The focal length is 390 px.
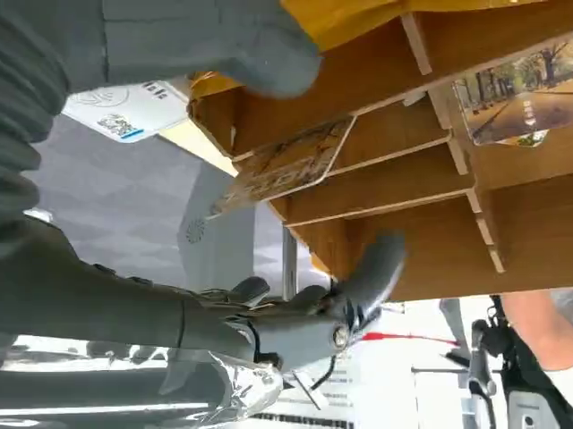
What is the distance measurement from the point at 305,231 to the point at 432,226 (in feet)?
0.262

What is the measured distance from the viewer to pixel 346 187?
0.198 metres

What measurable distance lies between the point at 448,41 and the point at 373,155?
2.02 inches

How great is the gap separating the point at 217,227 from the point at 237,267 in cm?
15.1

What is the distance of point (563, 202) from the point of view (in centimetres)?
19.7

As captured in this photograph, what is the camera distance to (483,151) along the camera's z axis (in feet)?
0.664

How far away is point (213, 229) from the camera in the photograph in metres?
1.264

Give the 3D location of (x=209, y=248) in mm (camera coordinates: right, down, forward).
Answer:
(-245, 108, 1258)

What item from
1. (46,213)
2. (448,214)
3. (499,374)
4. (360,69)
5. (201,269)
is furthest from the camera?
(46,213)

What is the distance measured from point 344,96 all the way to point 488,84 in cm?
7.1

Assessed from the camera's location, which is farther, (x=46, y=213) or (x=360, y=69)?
(x=46, y=213)

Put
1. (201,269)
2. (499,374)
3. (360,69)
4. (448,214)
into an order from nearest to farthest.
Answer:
(360,69) → (448,214) → (201,269) → (499,374)

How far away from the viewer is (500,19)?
4.90 inches

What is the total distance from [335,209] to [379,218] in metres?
0.072

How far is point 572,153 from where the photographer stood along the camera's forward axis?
7.50 inches

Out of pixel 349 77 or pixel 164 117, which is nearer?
pixel 349 77

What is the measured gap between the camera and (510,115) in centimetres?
17.9

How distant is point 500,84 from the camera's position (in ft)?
0.558

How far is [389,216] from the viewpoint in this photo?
25.6 centimetres

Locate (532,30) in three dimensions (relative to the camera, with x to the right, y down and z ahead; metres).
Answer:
(0.076, -0.057, 0.117)

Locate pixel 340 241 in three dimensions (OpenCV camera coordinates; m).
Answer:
(0.037, 0.018, 0.259)

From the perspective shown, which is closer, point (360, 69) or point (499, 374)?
point (360, 69)

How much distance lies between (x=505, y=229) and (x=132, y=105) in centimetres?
22.4
